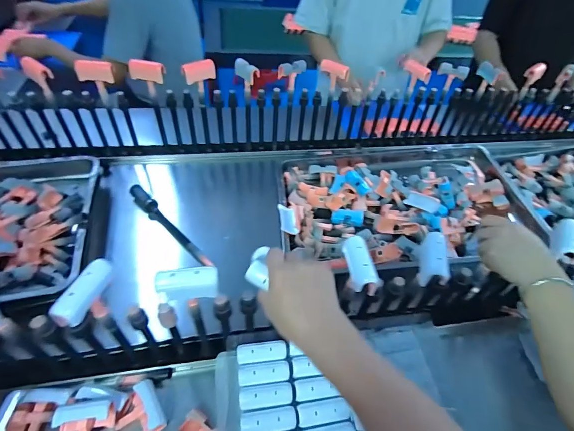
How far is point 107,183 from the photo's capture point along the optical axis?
0.937 m

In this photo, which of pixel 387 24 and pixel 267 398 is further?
pixel 387 24

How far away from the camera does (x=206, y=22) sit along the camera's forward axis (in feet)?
5.994

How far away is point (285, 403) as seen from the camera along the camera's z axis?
48.7 centimetres

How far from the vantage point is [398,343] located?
23.15 inches

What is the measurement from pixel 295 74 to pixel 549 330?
750 millimetres

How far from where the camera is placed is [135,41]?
112.4 centimetres

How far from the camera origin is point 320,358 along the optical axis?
34.3 cm

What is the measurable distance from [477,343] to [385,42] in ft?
3.097

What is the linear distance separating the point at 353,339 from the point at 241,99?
0.714 meters

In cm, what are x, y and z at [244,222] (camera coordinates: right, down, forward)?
(-13.9, 2.4, 113.0)

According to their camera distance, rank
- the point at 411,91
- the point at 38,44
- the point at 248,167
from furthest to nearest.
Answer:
the point at 38,44 → the point at 248,167 → the point at 411,91

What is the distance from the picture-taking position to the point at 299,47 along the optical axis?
5.999ft

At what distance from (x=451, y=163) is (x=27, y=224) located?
1001 millimetres

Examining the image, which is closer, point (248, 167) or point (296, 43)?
point (248, 167)

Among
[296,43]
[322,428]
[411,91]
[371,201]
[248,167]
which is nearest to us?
[322,428]

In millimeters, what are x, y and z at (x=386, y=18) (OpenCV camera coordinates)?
(319, -631, 1082)

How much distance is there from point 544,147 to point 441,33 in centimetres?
50.2

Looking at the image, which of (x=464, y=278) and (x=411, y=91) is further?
(x=411, y=91)

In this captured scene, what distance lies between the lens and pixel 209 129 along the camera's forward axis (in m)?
0.947

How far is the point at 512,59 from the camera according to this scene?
50.57 inches

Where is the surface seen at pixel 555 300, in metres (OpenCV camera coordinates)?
(0.329, 0.104, 0.403)

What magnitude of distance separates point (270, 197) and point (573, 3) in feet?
4.035
